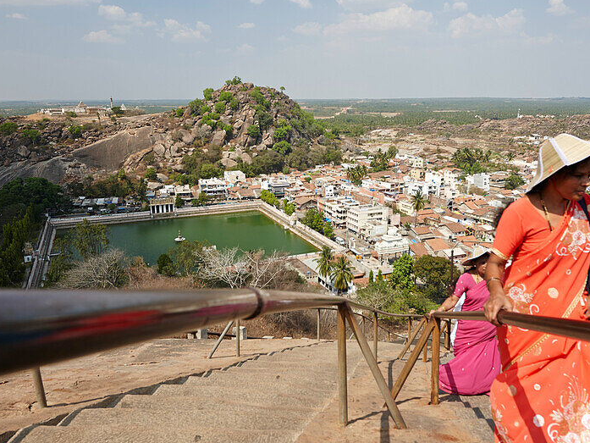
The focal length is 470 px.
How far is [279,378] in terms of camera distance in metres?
2.82

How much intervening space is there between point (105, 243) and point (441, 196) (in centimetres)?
2642

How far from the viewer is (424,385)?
3.05m

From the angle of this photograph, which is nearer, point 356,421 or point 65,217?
point 356,421

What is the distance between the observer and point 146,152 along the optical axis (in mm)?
49595

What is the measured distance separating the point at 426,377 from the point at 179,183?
4202 centimetres

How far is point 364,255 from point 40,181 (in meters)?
23.7

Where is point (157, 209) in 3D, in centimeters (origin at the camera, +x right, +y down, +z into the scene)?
(-1014, -94, 3573)

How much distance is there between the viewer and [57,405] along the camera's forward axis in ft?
7.31

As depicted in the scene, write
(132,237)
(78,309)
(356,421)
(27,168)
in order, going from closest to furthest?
(78,309) < (356,421) < (132,237) < (27,168)

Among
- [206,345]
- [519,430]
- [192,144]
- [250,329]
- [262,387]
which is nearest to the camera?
[519,430]

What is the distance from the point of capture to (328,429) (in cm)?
182

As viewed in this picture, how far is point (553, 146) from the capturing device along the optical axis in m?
1.74

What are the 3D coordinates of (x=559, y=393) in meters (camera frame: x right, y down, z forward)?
(0.92, 0.60, 1.63)

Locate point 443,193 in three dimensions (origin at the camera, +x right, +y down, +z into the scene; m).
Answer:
(12.62, -2.39, 39.26)

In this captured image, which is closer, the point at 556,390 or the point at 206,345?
the point at 556,390

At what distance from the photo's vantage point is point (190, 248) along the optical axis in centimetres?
2350

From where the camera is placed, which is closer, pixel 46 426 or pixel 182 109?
pixel 46 426

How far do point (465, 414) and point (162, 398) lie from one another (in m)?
1.43

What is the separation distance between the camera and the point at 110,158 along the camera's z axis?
4881 cm

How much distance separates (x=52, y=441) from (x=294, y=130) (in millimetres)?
60361

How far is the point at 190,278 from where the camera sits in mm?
17997

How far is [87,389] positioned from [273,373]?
1.05 metres
